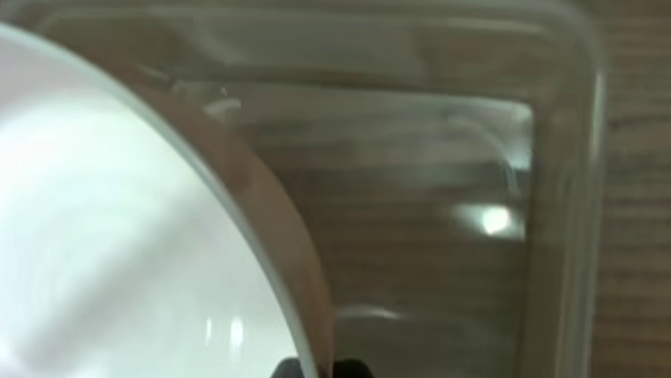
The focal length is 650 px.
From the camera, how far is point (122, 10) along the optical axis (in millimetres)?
297

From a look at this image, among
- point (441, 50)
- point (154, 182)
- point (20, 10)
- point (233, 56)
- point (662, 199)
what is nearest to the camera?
point (154, 182)

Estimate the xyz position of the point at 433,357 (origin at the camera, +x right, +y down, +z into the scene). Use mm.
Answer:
(38, 65, 255)

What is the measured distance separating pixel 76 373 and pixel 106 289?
2.2 cm

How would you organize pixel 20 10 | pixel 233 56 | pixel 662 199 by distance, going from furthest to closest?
pixel 20 10 > pixel 233 56 > pixel 662 199

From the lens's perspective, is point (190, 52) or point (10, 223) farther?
point (190, 52)

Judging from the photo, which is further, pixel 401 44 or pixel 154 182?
pixel 401 44

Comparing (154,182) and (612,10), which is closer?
(154,182)

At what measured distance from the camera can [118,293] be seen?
0.150 metres

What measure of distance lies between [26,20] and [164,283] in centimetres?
22.6

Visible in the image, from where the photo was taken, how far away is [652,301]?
0.775ft

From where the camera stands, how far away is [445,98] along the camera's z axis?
0.839 ft

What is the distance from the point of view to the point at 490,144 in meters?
0.250

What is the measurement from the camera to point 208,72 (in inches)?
11.17

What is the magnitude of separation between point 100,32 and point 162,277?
19.2 cm

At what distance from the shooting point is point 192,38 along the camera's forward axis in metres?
0.286

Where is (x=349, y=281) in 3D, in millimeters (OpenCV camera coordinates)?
(5, 37, 265)

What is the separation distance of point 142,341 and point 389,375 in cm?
13.3

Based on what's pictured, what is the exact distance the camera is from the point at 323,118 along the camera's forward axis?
0.882 feet

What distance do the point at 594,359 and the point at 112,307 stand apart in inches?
6.92

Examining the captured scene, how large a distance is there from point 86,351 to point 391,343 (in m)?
0.137

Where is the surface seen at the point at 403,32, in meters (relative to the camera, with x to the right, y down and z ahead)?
(0.027, -0.064, 0.261)

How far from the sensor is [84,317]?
15.1cm
